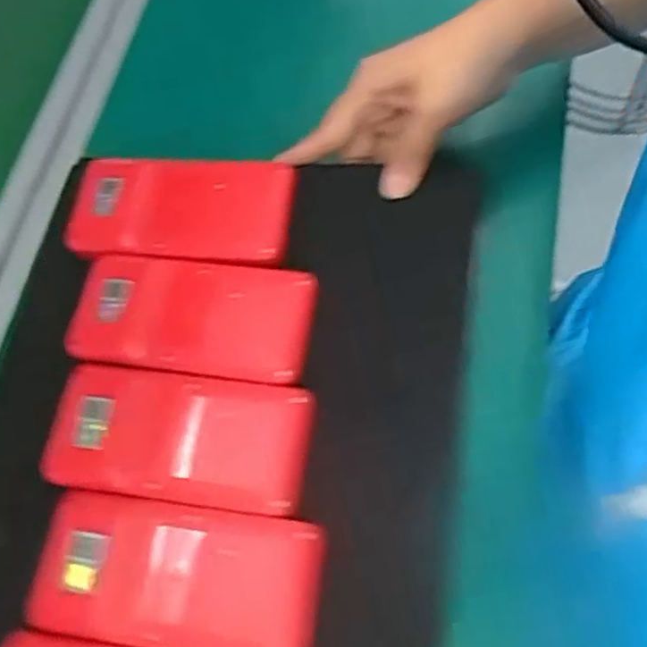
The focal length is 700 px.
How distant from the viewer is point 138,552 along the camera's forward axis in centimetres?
31.4

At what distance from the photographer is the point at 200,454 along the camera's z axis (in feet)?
1.096

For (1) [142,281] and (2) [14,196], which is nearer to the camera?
(1) [142,281]

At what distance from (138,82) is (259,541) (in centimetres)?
41.1

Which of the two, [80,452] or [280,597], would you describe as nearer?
[280,597]

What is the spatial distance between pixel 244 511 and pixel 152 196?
7.17 inches

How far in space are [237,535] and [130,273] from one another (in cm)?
15.0

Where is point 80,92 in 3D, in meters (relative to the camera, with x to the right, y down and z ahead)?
(-0.174, -0.166, 0.503)

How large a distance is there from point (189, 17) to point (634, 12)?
0.326 m

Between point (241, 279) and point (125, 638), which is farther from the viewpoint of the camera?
point (241, 279)

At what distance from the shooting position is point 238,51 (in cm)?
58.2

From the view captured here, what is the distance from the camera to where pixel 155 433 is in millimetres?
339

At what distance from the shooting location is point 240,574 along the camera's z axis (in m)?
0.310

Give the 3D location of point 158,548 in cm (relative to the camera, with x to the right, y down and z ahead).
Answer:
(-7.4, 10.1, 31.6)

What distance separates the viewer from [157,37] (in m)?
0.546

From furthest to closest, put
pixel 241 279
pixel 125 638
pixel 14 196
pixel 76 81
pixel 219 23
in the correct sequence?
pixel 219 23
pixel 76 81
pixel 14 196
pixel 241 279
pixel 125 638

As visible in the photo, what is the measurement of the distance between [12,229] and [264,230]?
17.3 centimetres

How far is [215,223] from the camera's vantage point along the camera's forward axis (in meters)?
0.382

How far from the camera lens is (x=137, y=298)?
36.6 cm

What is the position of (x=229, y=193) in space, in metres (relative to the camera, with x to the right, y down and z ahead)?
(-0.052, -0.072, 0.388)

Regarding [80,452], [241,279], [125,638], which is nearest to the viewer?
[125,638]

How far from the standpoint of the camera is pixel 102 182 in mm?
395

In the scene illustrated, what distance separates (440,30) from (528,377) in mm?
201
